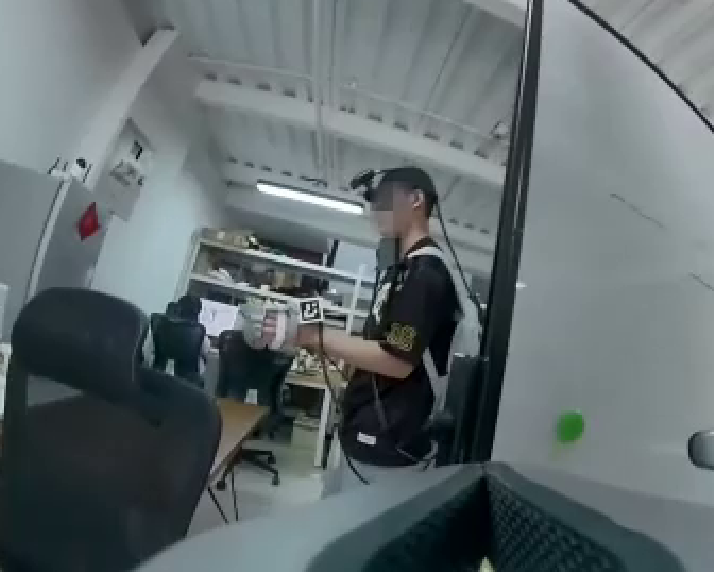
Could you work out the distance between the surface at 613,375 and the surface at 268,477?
2761 mm
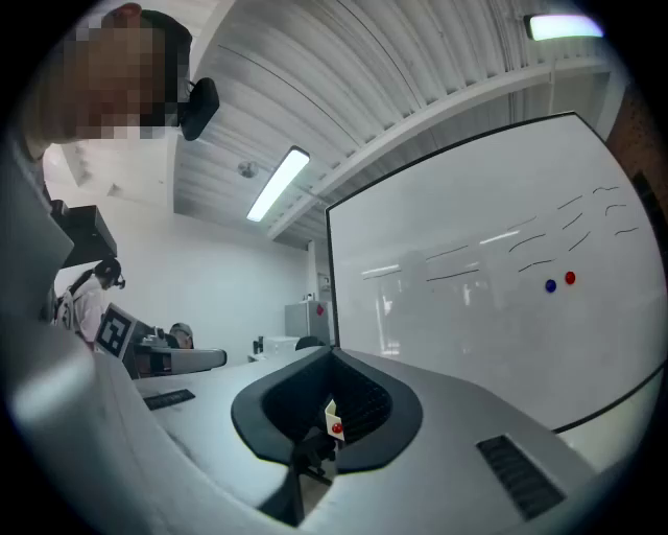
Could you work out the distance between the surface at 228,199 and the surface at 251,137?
1104 mm
